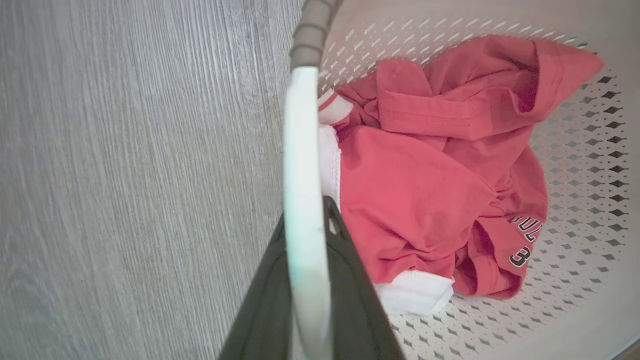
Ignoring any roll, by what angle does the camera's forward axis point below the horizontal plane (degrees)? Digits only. 74
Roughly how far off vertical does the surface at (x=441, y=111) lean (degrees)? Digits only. 73
